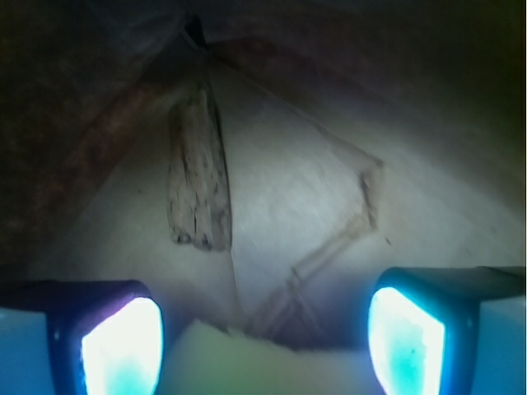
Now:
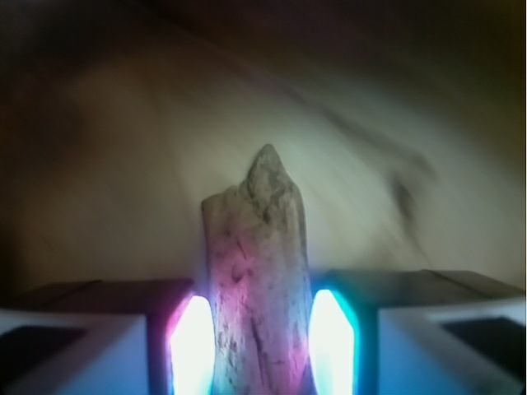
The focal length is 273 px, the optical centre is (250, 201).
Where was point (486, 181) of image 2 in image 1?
[457, 199]
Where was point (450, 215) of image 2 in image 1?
[415, 223]
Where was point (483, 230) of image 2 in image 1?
[449, 241]
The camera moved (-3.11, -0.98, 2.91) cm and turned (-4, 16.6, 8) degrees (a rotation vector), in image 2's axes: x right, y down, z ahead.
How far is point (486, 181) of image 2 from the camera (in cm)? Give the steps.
Match in image 1: (457, 199)
Lens distortion: too large to triangulate
Estimated depth ~ 8.0 cm
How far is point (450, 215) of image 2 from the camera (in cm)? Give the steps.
Match in image 1: (415, 223)
Lens distortion: too large to triangulate
Estimated depth ~ 7.9 cm
